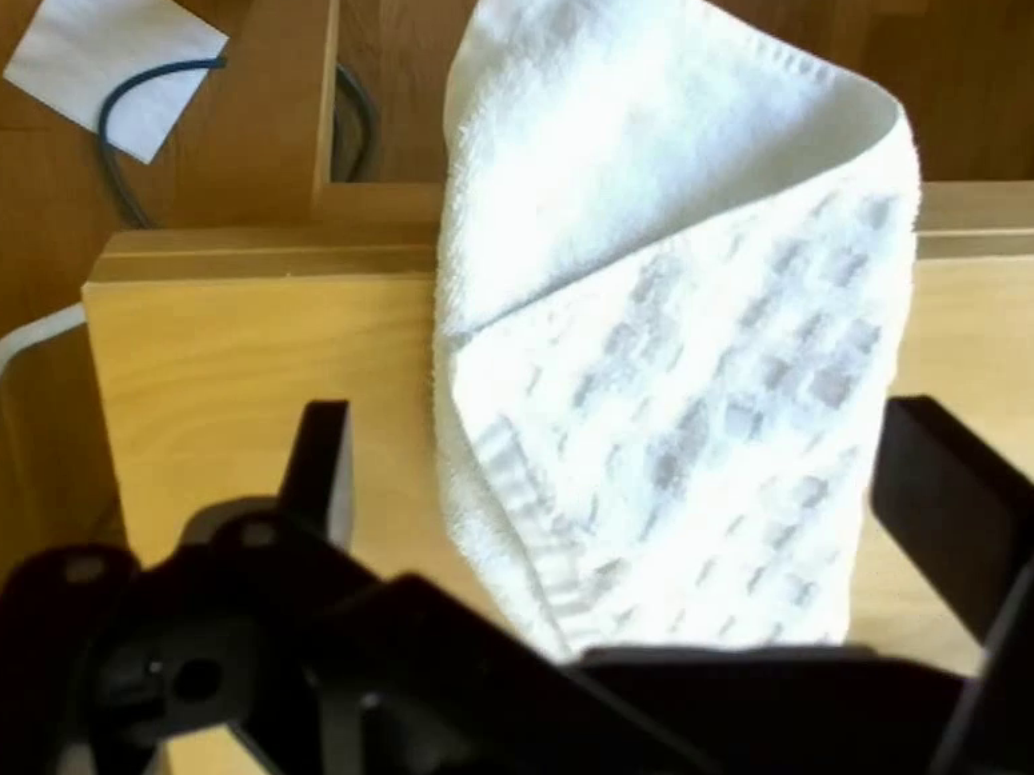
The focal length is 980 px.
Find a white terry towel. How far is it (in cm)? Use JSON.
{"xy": [687, 180], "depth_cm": 29.3}
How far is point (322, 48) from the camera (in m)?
0.570
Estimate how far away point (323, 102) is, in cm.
48.8
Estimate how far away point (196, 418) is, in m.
0.312
